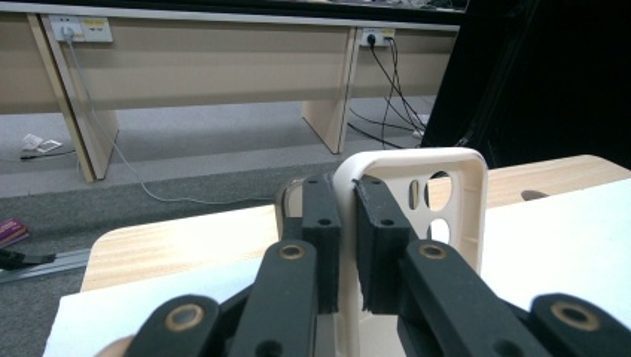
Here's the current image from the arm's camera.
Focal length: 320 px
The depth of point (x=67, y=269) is 1064 mm.
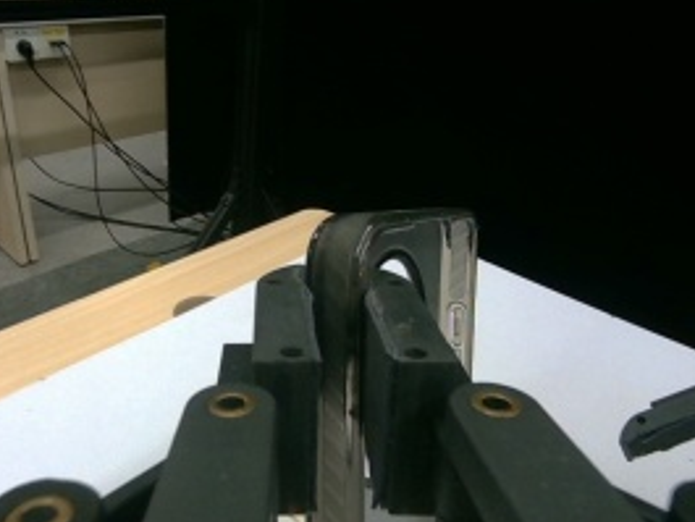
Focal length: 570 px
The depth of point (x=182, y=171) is 1501 mm.
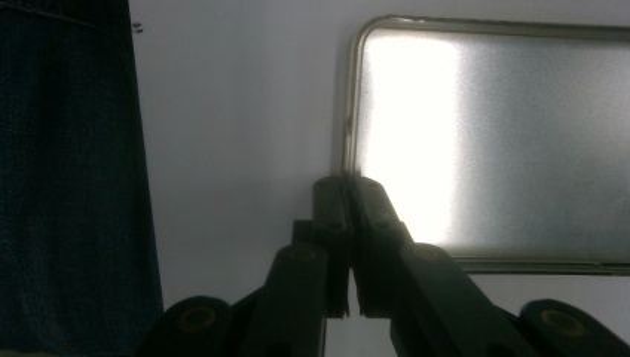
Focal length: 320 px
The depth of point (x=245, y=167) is 108 mm.
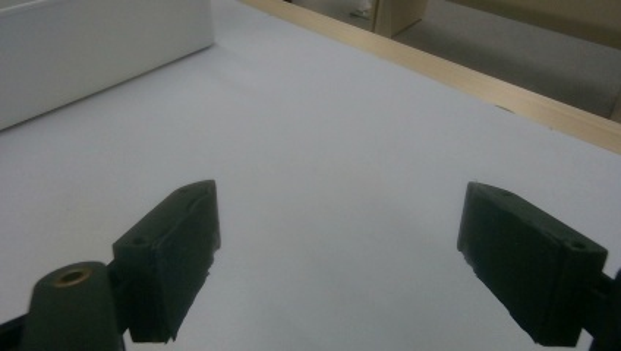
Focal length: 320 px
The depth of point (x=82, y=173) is 263 mm.
